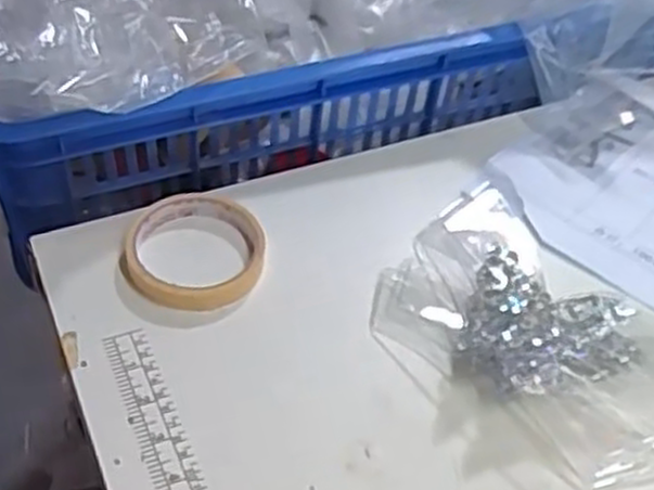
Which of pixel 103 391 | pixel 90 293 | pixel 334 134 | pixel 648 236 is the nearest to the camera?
pixel 103 391

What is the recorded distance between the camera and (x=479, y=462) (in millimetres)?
470

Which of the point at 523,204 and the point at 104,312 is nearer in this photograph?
the point at 104,312

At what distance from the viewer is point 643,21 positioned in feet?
2.16

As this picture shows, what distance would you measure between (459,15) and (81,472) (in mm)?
751

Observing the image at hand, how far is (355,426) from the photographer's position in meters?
0.48

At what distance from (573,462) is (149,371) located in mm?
235

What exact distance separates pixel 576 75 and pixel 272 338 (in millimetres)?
316

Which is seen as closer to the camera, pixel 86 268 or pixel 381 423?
pixel 381 423

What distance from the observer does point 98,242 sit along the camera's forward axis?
1.797 feet

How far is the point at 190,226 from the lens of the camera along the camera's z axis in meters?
0.56

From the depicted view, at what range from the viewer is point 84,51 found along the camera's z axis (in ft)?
1.63

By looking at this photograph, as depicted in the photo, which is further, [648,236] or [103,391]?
[648,236]

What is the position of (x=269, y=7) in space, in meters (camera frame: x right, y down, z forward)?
(-0.047, -0.189, 0.677)

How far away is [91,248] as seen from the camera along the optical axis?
0.55 m

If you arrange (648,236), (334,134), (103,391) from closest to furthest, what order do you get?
(103,391) → (648,236) → (334,134)

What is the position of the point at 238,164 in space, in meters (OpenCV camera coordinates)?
(-0.068, -0.061, 0.638)

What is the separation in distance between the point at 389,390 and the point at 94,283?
0.20 metres

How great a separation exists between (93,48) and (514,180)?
0.993 ft

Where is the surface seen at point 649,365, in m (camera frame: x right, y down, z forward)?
(0.178, 0.068, 0.513)

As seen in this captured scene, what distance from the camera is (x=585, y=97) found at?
66.4cm

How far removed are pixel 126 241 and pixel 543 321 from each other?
25.8cm

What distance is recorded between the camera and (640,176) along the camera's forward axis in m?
0.64
